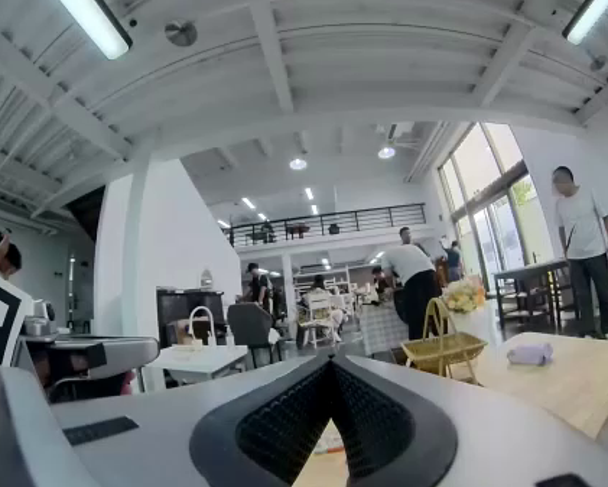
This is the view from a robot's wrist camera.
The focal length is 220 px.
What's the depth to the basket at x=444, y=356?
40 centimeters
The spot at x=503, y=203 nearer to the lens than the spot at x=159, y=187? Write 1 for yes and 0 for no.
0
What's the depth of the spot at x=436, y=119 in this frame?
173 centimeters
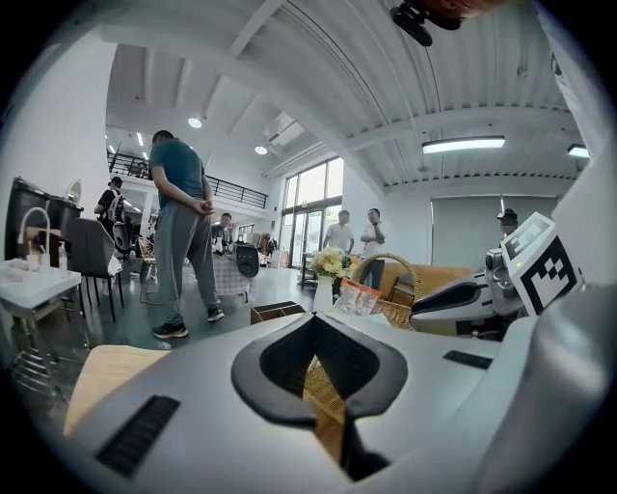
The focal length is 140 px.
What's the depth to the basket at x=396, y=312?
29 centimeters
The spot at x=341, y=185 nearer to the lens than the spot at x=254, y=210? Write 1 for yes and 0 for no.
1
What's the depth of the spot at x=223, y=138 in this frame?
443 centimeters
